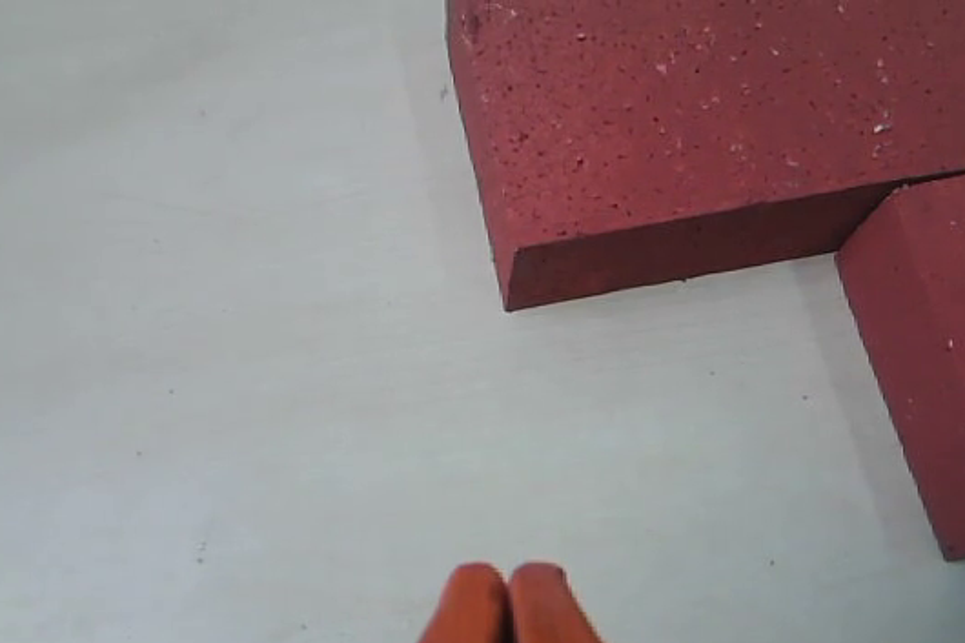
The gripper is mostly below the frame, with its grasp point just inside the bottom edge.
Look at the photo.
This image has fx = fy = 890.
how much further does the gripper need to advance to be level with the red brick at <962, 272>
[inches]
7.4 in
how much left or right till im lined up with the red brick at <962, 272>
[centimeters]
15.0 cm right
